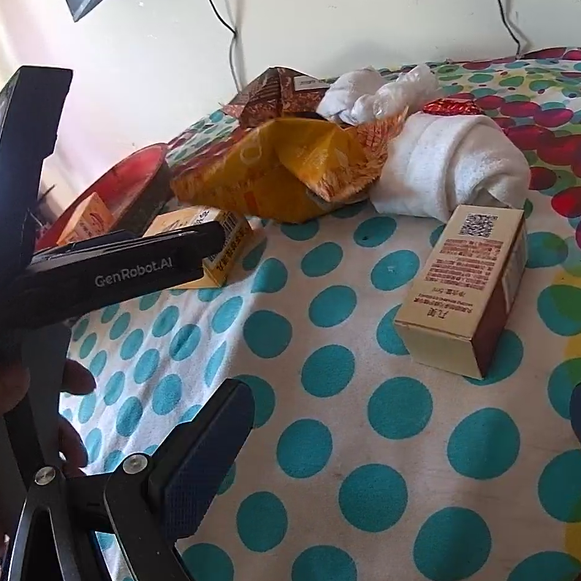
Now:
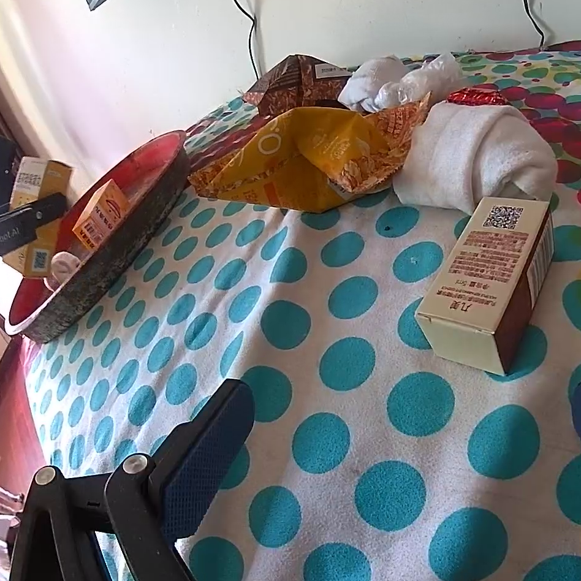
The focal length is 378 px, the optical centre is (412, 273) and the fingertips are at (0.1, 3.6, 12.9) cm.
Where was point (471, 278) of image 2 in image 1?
[447, 286]
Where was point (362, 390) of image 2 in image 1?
[343, 396]
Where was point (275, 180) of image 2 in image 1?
[255, 189]
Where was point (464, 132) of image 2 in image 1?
[438, 142]
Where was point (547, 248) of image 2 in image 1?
[521, 255]
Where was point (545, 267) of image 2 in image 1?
[520, 273]
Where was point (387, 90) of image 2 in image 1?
[362, 102]
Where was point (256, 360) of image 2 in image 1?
[239, 369]
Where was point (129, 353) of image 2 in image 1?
[115, 365]
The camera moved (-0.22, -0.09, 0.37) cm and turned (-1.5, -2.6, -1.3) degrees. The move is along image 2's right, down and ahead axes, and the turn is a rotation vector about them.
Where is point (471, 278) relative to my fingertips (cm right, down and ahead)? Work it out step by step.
Match in image 1: (447, 286)
Lens distortion: small
Corrected for the turn = (447, 286) rotated by (1.5, 2.6, 1.3) degrees = (464, 277)
Disparity in x = 464 - 471 = -7 px, too small to triangulate
Depth by eye ≈ 12.1 cm
Right of the camera = (x - centre x) · depth / focal length = (471 - 412) · 12.1 / 378 = 1.9 cm
Down from the camera = (y - centre y) · depth / focal length = (278 - 273) · 12.1 / 378 = 0.2 cm
Offset = (right, down, depth) - fingertips = (1.9, 0.2, 12.1) - (0.1, 3.6, 12.9) = (1.8, -3.4, -0.8) cm
Between the fingers? no
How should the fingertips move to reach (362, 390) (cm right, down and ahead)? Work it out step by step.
Match in image 1: (343, 396)
Lens distortion: small
Corrected for the turn = (343, 396) rotated by (1.5, 2.6, 1.3) degrees = (358, 383)
Disparity in y = 383 - 390 = -7 px, too small to triangulate
Depth by eye ≈ 13.7 cm
Right of the camera ≈ -1.9 cm
Down from the camera ≈ 4.4 cm
Offset = (right, down, depth) - fingertips = (-1.9, 4.4, 13.7) - (0.1, 3.6, 12.9) = (-2.0, 0.8, 0.8) cm
Between the fingers? maybe
